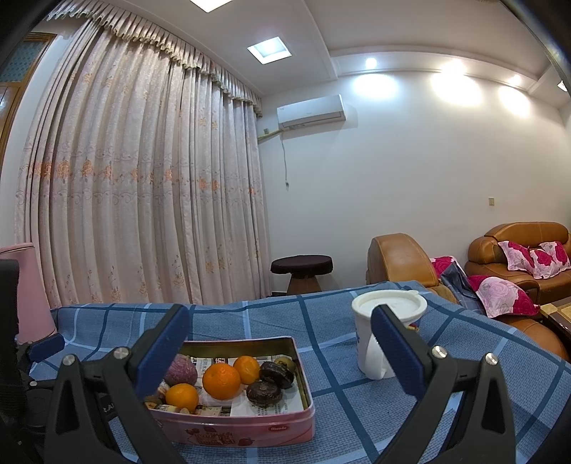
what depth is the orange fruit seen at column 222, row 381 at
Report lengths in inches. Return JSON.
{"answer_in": 8}
